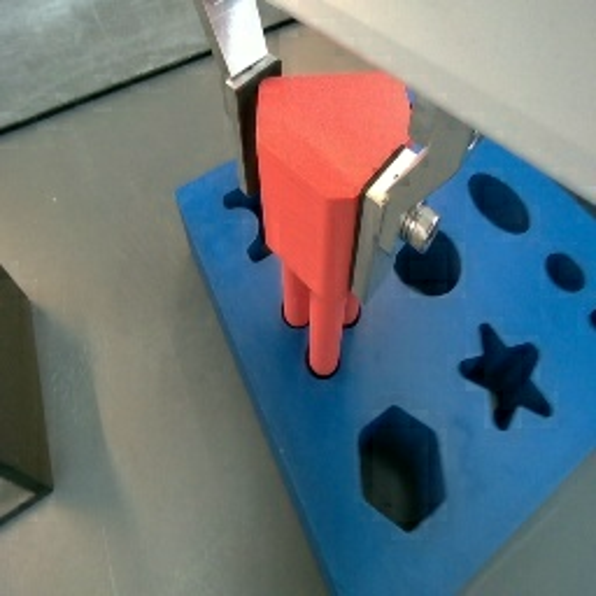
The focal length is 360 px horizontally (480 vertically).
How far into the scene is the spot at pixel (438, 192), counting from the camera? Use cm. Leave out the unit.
24.6
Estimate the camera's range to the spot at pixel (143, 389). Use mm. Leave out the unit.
243
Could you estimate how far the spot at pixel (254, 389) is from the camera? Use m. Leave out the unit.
0.189
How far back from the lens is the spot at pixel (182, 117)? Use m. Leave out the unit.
0.365
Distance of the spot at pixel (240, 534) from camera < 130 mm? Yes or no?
No
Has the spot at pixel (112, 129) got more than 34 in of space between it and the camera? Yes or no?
No
